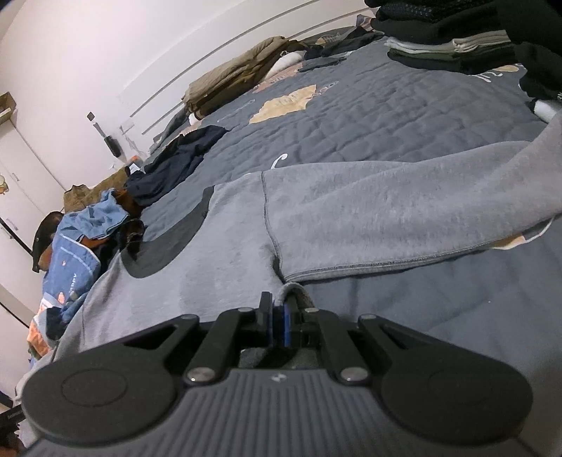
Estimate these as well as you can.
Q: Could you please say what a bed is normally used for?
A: Sleeping or resting
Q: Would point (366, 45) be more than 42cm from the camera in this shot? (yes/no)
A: Yes.
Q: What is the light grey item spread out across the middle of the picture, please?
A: A piece of clothing
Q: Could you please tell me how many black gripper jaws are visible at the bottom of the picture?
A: Two
